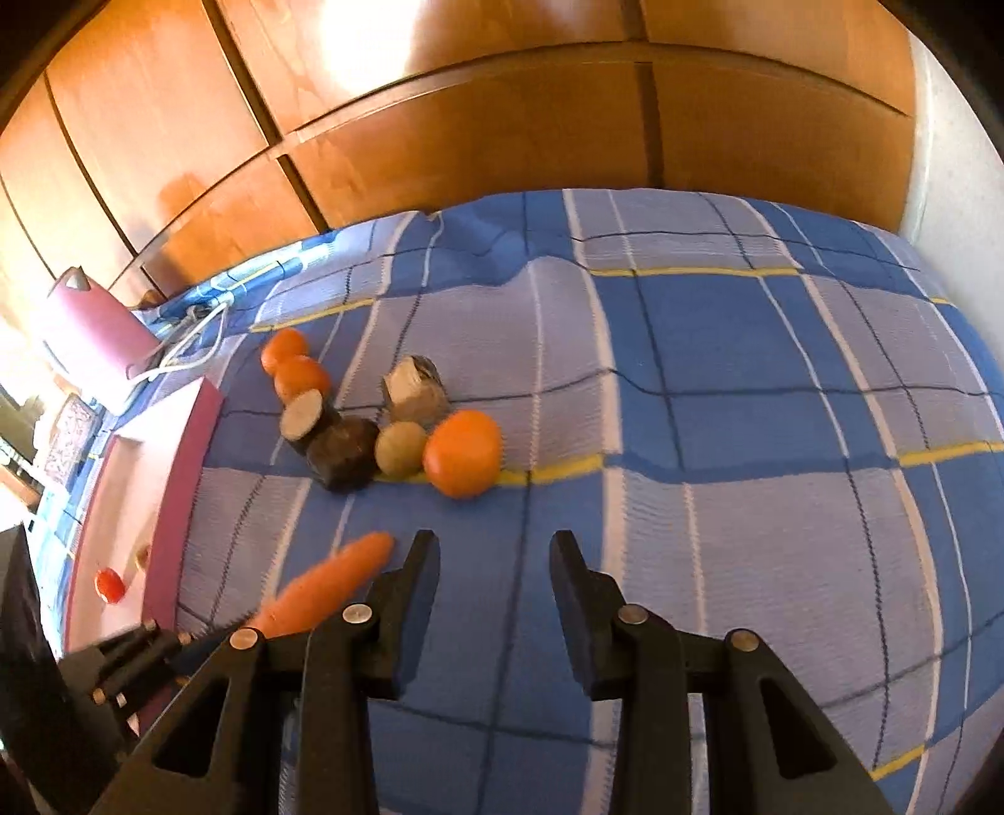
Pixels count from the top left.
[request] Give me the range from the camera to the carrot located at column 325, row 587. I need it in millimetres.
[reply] That's 148 mm.
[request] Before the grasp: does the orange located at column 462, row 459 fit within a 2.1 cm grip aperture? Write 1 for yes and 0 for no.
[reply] 0
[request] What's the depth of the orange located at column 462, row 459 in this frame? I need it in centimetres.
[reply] The depth is 15.9 cm.
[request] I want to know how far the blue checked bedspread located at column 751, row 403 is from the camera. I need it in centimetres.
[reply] 16.6 cm from the camera.
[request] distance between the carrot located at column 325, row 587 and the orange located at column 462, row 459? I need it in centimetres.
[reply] Just about 8.3 cm.
